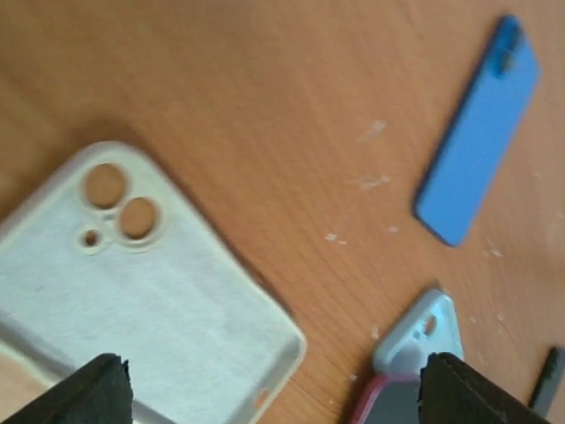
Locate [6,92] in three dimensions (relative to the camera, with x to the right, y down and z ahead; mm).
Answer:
(-82, -35, 135)

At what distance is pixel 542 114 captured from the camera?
0.380m

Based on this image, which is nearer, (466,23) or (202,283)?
(202,283)

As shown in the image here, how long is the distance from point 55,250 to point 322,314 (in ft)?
0.496

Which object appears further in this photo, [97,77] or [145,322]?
[145,322]

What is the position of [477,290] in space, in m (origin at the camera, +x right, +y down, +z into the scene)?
(0.159, 0.064, 0.386)

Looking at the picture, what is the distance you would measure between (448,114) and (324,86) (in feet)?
0.359

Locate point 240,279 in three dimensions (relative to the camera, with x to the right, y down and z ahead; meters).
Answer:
(-0.019, 0.031, 0.213)

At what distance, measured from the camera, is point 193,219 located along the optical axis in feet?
0.614

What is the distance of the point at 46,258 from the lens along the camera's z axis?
0.506ft

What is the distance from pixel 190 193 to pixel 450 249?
22.1cm

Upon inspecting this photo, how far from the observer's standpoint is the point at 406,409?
1.010 feet

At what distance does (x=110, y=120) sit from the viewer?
0.158 metres

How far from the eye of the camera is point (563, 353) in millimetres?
582

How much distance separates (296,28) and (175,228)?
0.322 ft

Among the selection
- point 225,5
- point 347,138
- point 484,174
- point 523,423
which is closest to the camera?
point 523,423

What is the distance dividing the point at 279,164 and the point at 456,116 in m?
0.143

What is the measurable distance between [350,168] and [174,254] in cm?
10.4

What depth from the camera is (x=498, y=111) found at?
31.7cm

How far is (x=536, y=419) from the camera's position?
0.066 metres

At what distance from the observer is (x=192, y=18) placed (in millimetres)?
167

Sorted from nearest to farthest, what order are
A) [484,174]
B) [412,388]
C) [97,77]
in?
[97,77]
[412,388]
[484,174]

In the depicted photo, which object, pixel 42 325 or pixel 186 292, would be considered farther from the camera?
pixel 186 292
